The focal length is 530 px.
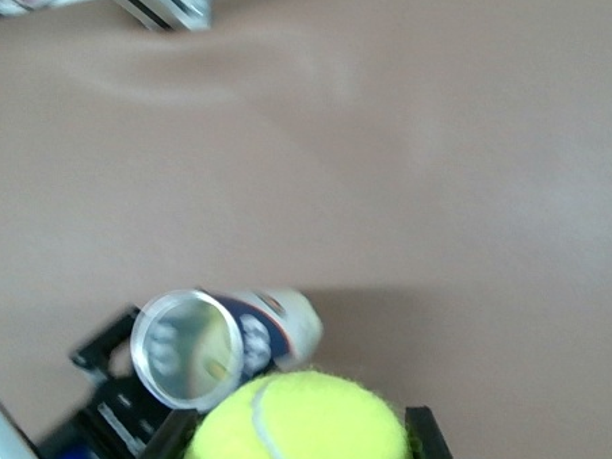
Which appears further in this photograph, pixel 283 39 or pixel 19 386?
pixel 19 386

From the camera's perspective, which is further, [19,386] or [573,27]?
[19,386]

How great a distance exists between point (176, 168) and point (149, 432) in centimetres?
30.4

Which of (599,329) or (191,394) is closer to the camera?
(191,394)

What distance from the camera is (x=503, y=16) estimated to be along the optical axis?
1.624ft

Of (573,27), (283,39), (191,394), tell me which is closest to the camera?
(191,394)

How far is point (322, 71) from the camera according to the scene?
0.538 meters

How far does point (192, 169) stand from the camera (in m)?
0.569

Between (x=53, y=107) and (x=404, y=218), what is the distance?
0.418 metres

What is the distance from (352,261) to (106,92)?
33.5 cm

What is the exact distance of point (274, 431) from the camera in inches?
4.80

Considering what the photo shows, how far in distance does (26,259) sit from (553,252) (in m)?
0.570

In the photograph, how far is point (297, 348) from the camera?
43.9 cm

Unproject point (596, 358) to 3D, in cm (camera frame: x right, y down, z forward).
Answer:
(26.8, 11.9, 46.3)

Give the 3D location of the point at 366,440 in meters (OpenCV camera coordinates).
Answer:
(0.014, 0.050, 0.122)

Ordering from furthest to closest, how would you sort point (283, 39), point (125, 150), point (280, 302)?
point (125, 150) > point (283, 39) > point (280, 302)

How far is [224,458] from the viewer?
121 millimetres

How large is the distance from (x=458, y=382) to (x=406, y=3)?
0.377m

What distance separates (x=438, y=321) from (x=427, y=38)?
0.278 metres

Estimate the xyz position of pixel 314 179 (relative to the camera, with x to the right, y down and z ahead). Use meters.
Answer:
(0.010, -0.051, 0.536)

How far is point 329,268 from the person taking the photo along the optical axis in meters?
0.529

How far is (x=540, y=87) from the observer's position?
48.4cm

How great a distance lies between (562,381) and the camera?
0.470m
